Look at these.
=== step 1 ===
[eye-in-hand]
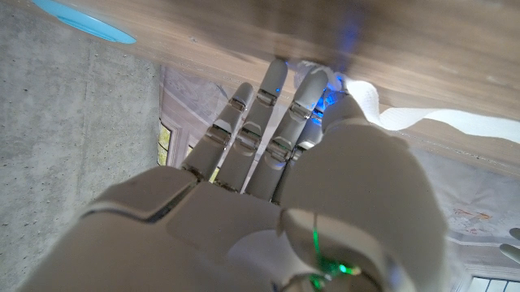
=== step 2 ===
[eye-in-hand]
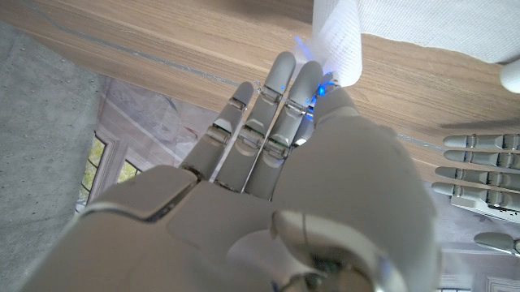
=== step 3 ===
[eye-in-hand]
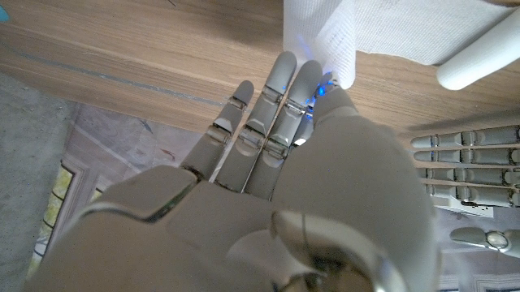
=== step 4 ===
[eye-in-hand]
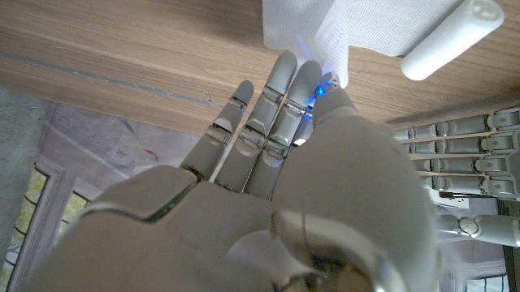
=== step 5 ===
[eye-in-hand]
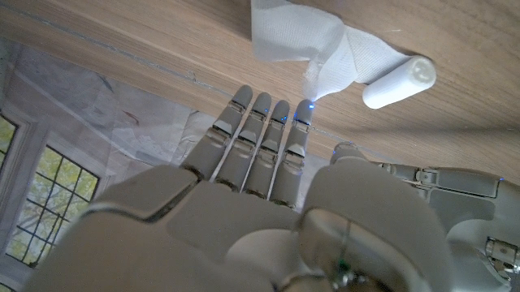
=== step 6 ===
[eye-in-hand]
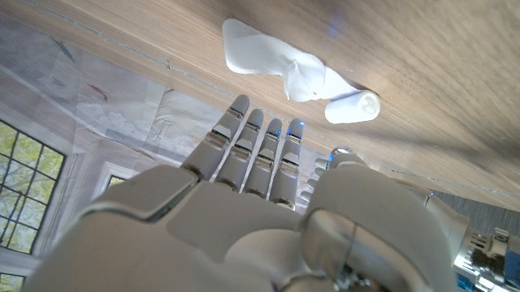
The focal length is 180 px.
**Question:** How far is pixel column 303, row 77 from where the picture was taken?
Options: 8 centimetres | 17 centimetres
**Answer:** 17 centimetres

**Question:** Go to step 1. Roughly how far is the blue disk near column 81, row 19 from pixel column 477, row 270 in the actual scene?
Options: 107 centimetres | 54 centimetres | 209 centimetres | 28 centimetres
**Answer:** 107 centimetres

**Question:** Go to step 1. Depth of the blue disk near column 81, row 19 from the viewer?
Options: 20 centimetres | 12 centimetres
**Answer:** 20 centimetres

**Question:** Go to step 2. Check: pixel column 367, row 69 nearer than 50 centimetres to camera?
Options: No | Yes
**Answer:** Yes

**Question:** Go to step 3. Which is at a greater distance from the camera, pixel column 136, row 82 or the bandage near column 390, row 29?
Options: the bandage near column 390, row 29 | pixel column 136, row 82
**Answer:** pixel column 136, row 82

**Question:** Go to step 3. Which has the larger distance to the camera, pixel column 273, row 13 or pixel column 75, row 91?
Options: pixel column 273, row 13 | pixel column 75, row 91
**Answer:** pixel column 75, row 91

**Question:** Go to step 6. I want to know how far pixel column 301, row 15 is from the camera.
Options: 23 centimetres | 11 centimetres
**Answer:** 11 centimetres

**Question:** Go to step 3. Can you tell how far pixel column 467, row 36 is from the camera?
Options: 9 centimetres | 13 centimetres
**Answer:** 13 centimetres

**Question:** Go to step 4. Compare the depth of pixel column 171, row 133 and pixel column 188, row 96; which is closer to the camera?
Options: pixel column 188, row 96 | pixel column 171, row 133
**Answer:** pixel column 188, row 96

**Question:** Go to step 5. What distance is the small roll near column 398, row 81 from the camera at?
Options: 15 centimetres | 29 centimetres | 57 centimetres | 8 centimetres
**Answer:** 15 centimetres

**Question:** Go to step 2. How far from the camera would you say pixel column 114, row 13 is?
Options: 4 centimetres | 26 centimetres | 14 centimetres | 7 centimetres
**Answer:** 26 centimetres

